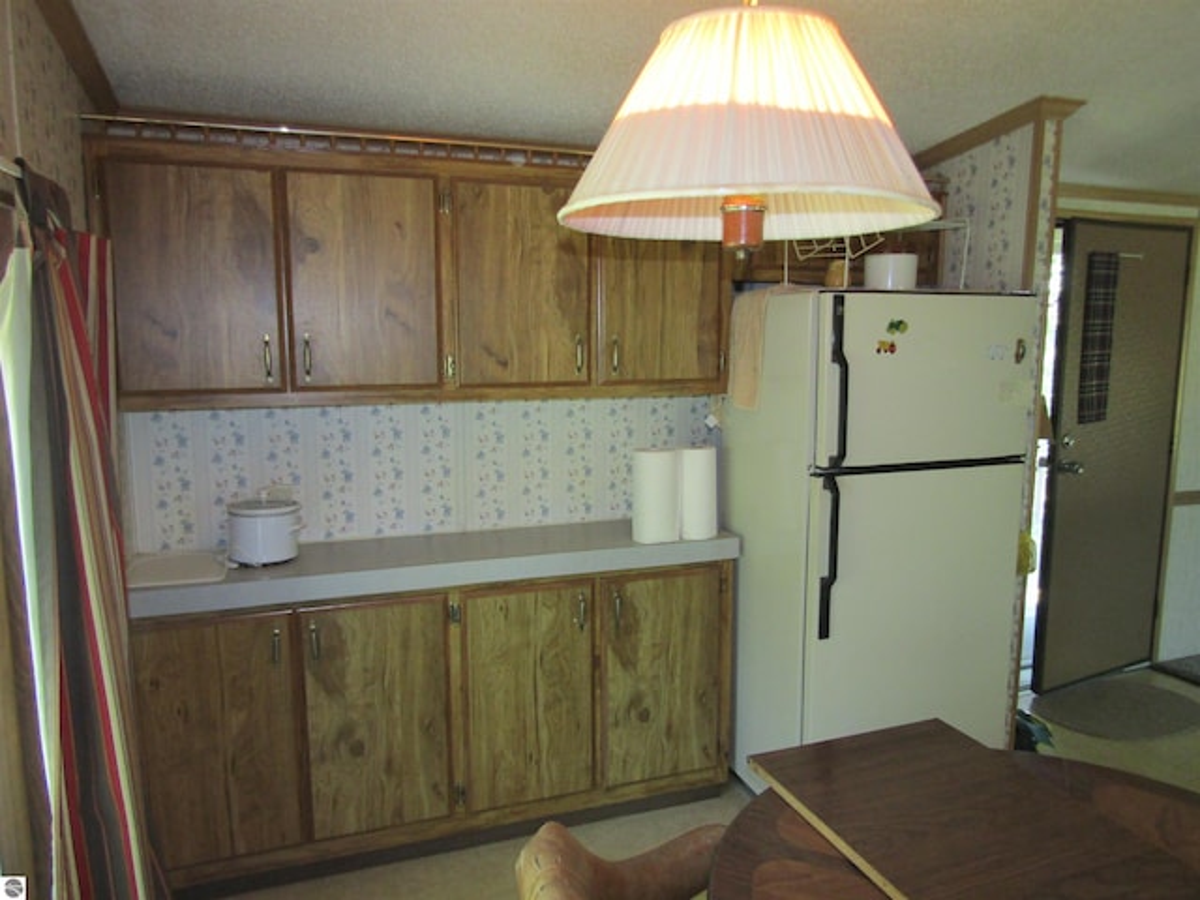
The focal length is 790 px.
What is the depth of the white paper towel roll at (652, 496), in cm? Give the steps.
Opposite edges: (655, 449), (655, 544)
Physical size ≈ 32.6 cm
Size in the image = 544 − 449 = 95 px
Distance from the camera = focal length × physical size / size in the image = 790 × 32.6 / 95 = 271.1 cm
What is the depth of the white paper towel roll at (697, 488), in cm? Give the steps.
Opposite edges: (699, 447), (698, 540)
Physical size ≈ 32.7 cm
Size in the image = √((699 − 698)² + (540 − 447)²) = 93 px
Distance from the camera = focal length × physical size / size in the image = 790 × 32.7 / 93 = 277.8 cm
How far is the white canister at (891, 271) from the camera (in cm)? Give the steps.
Opposite edges: (863, 271), (917, 271)
Physical size ≈ 18.2 cm
Size in the image = 917 − 863 = 54 px
Distance from the camera = focal length × physical size / size in the image = 790 × 18.2 / 54 = 266.3 cm
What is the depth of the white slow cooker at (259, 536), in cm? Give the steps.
Opposite edges: (226, 530), (300, 530)
Physical size ≈ 22.4 cm
Size in the image = 300 − 226 = 74 px
Distance from the camera = focal length × physical size / size in the image = 790 × 22.4 / 74 = 239.1 cm
